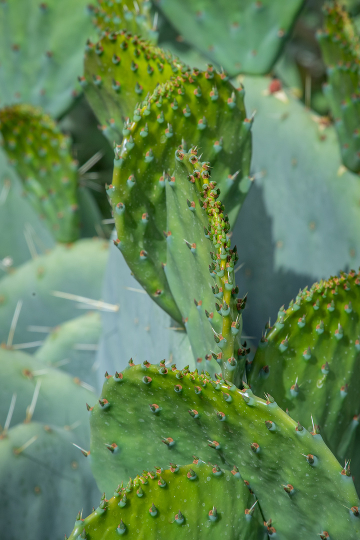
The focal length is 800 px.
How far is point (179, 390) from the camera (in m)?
0.47
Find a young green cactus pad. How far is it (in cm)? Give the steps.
Pixel: (155, 165)
Opposite edges: (134, 273), (216, 72)
Span in pixels = sqrt((216 - 134)^2 + (273 - 72)^2) = 217 px
Physical span ≈ 14.8 cm
Distance from the camera = focal length * physical span / span in pixels = 800 * 14.8 / 217 = 54.6 cm
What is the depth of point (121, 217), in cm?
52.6
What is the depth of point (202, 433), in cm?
49.1
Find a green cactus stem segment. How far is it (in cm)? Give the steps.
Pixel: (219, 263)
Opposite edges: (196, 148), (238, 385)
Span in pixels = sqrt((238 - 196)^2 + (385 - 148)^2) = 241 px
Physical span ≈ 13.7 cm
Distance from the camera = focal length * physical span / span in pixels = 800 * 13.7 / 241 = 45.5 cm
